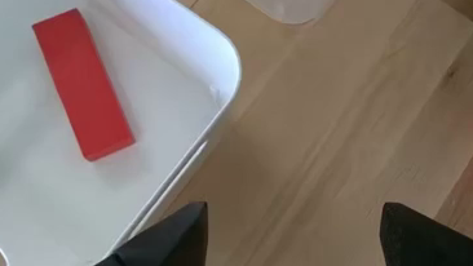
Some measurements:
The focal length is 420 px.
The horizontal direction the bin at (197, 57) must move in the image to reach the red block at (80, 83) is left.
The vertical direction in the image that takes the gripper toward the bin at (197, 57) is up.
